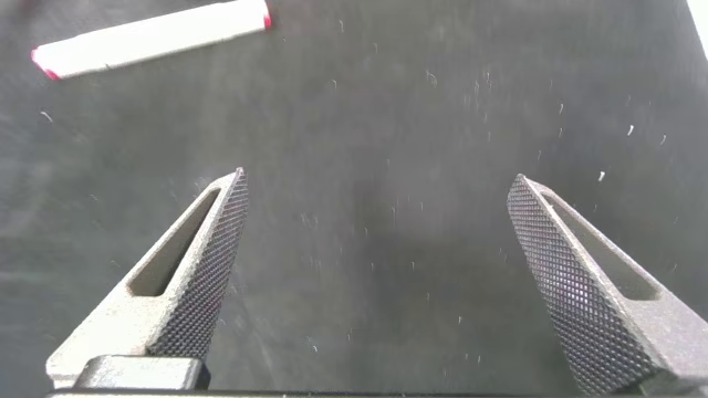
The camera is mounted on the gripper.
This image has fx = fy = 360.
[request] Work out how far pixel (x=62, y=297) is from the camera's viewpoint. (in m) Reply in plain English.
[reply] In camera coordinates, pixel (x=62, y=297) has a depth of 0.192 m.
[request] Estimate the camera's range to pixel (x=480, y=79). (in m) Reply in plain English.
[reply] Looking through the camera, pixel (x=480, y=79) is about 0.248 m away.
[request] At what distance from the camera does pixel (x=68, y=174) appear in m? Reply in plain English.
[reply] The camera is separated from pixel (x=68, y=174) by 0.217 m.
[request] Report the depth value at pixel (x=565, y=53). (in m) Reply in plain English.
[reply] The depth at pixel (x=565, y=53) is 0.258 m.
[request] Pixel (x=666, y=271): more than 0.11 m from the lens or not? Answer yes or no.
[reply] Yes
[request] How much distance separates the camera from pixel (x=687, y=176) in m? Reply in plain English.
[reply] Pixel (x=687, y=176) lies at roughly 0.224 m from the camera.
